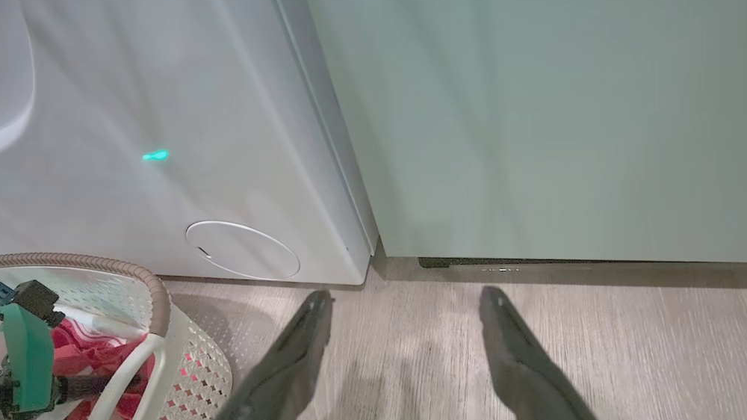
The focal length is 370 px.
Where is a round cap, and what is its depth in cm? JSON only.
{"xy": [243, 249], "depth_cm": 36.3}
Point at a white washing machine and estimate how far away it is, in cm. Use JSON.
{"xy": [149, 82], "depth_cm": 20.4}
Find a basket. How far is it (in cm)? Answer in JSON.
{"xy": [172, 359], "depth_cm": 27.9}
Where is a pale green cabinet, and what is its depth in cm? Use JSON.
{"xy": [597, 119], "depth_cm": 19.8}
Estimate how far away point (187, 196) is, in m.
0.30
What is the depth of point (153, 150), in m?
0.25
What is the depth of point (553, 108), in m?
0.20
